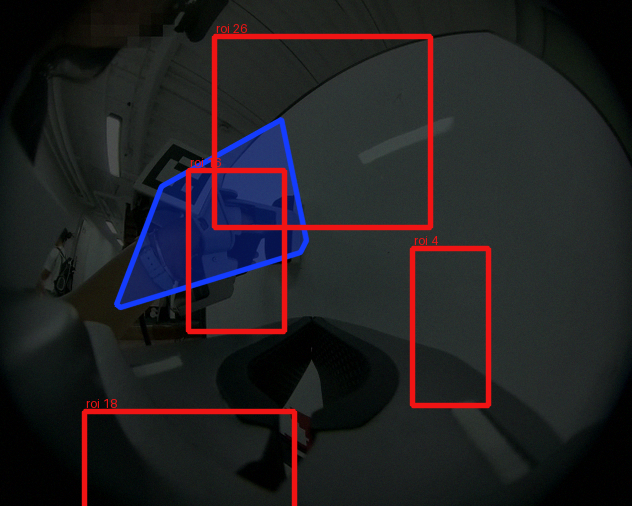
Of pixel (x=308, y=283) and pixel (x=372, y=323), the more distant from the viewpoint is pixel (x=308, y=283).
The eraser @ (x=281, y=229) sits 7 inches from the camera.
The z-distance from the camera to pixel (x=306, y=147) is 10 inches.
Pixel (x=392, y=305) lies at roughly 6 inches from the camera.
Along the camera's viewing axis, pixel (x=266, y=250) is 9 inches out.
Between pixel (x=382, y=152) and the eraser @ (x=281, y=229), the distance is 7 inches.
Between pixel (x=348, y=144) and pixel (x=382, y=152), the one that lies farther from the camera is pixel (x=348, y=144).
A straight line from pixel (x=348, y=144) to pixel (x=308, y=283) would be 9 inches long.
